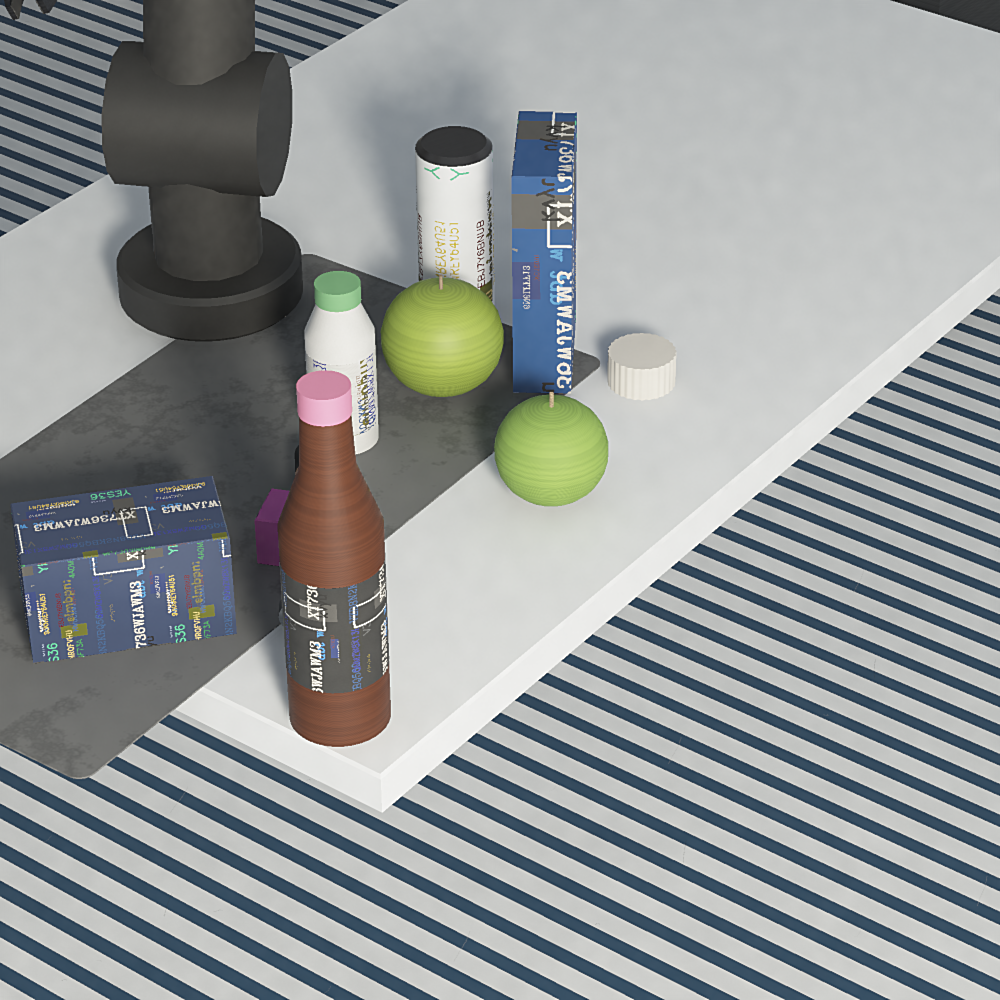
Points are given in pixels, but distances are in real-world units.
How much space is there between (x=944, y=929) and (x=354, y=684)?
3.098 feet

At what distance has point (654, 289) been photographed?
220.7 centimetres

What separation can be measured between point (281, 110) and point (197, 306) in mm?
147

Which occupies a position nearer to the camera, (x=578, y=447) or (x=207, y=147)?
(x=578, y=447)

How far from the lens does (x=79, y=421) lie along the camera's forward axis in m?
2.072

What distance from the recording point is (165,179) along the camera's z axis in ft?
6.908

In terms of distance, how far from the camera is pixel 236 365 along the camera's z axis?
6.980 feet

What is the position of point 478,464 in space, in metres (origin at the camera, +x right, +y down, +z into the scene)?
(-0.014, -0.023, 2.028)

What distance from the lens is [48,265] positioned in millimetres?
2242

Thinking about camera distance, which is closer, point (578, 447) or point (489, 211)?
point (578, 447)

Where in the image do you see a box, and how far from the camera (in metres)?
(544, 251), 2.030 metres

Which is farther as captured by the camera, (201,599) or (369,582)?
(201,599)

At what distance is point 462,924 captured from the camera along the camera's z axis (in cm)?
256.9

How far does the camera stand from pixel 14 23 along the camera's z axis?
3946mm

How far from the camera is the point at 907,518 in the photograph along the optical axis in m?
3.038

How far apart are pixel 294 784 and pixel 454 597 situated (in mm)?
844

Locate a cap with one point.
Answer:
(641, 366)

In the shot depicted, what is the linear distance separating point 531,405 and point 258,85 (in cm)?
30.2

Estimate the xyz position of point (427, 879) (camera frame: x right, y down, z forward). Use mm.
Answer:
(-61, 321, 2615)
